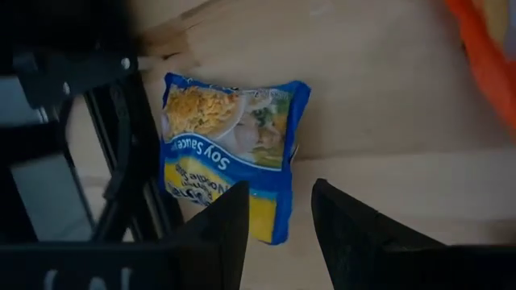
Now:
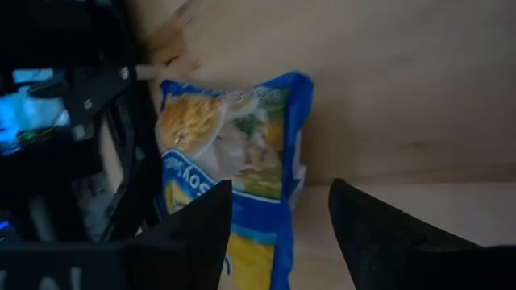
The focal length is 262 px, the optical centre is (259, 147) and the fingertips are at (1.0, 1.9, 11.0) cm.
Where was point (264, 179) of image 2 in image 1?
[271, 154]
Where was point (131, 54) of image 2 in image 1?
[129, 46]
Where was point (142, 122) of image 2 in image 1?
[135, 107]
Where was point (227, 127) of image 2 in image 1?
[246, 117]
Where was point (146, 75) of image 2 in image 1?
[144, 66]
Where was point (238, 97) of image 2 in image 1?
[255, 95]
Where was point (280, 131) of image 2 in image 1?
[285, 121]
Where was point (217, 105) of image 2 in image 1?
[236, 100]
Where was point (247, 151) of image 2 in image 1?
[259, 134]
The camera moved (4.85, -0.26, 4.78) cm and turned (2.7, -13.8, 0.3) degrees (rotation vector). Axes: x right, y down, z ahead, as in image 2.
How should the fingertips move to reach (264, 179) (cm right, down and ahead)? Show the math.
In image 1: (271, 154)
Lens distortion: small
Without the rotation = (271, 154) rotated by (-2.7, 13.8, -0.3) degrees = (336, 167)
Parallax in x = 336 - 264 = 72 px
Pixels from centre = 336 - 259 = 77 px
Depth = (focal length * move right - pixels from centre * move ahead) / parallax = (262 * 4.85 - 77 * 4.78) / 72 = (1270.7 - 368.06) / 72 = 902.64 / 72 = 12.5 cm
Right of the camera = (x - centre x) * depth / focal length = (264 - 259) * 12.5 / 262 = 0.2 cm
Down from the camera = (y - centre y) * depth / focal length = (179 - 147) * 12.5 / 262 = 1.5 cm
Offset = (right, down, depth) - fingertips = (0.2, 1.5, 12.5) - (1.0, 1.9, 11.0) = (-0.8, -0.4, 1.5) cm
Between the fingers? no
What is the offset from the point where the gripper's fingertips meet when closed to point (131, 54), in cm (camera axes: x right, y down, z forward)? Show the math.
In image 1: (129, 46)
Lens distortion: small
Without the rotation = (129, 46) rotated by (-2.7, 13.8, -0.3) degrees = (201, 68)
Parallax in x = 201 - 131 = 70 px
Pixels from centre = 201 - 259 = -58 px
Depth = (focal length * move right - pixels from centre * move ahead) / parallax = (262 * 4.85 - (-58) * 4.78) / 70 = (1270.7 - (-277.24)) / 70 = 1547.94 / 70 = 22.1 cm
Right of the camera = (x - centre x) * depth / focal length = (131 - 259) * 22.1 / 262 = -10.8 cm
Down from the camera = (y - centre y) * depth / focal length = (54 - 147) * 22.1 / 262 = -7.8 cm
Offset = (right, down, depth) - fingertips = (-10.8, -7.8, 22.1) - (1.0, 1.9, 11.0) = (-11.8, -9.7, 11.1) cm
Between the fingers? no
